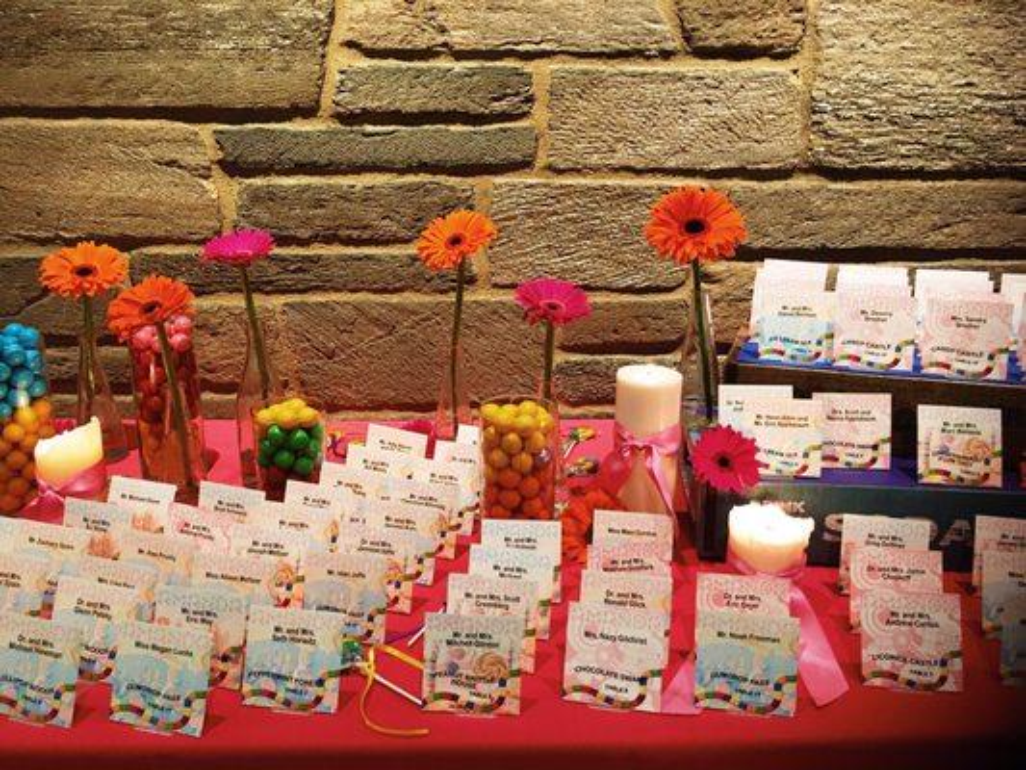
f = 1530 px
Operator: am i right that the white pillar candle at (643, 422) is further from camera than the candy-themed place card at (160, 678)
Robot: yes
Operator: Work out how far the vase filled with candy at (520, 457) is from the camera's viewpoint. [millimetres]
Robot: Approximately 1519 mm.
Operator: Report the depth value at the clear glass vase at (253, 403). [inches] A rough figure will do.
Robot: I'd estimate 66 in.
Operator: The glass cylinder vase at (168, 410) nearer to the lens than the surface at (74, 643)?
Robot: no
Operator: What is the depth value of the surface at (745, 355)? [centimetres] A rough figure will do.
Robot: Estimated at 160 cm.
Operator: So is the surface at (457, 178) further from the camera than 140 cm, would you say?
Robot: yes
